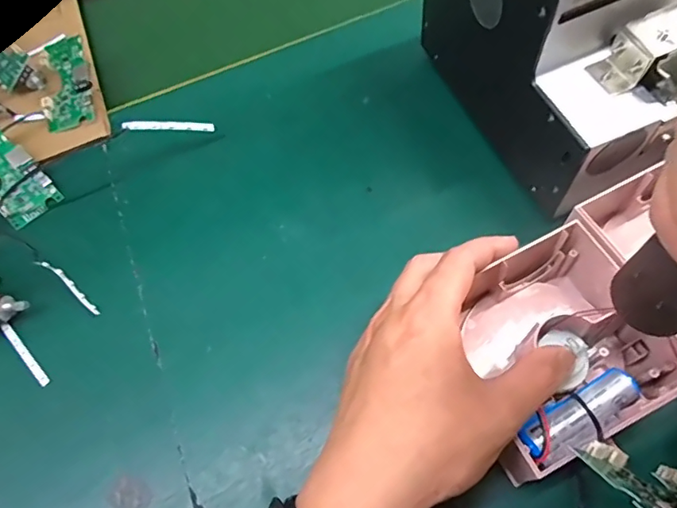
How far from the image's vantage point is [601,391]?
10.19 inches

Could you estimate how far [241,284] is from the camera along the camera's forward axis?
334mm

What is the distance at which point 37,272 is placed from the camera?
1.125ft

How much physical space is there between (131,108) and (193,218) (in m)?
0.126

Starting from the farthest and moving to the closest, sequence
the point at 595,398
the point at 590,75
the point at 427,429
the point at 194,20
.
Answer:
1. the point at 194,20
2. the point at 590,75
3. the point at 595,398
4. the point at 427,429

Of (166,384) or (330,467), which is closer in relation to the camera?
(330,467)

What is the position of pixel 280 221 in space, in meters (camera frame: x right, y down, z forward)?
(-0.040, -0.023, 0.353)

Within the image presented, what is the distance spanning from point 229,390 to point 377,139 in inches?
8.14

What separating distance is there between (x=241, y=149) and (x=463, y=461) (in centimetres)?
26.9

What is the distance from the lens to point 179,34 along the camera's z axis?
0.502 m

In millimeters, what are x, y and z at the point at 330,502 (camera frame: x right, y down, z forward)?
(-3, 98, 199)

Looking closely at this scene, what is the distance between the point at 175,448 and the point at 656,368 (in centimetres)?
26.8

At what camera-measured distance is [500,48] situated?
298mm

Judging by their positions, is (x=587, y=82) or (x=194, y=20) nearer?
(x=587, y=82)

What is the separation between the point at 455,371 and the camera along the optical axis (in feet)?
0.709

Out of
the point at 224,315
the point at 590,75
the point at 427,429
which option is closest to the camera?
the point at 427,429

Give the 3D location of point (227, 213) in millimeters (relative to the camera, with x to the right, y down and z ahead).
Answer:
(-79, -29, 360)

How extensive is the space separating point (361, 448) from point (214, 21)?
0.455 m

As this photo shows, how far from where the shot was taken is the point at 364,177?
364 mm

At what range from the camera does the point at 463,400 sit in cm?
21.0

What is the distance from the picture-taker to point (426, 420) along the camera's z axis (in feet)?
0.668

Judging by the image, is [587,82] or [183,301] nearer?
[587,82]

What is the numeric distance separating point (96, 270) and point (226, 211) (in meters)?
0.097
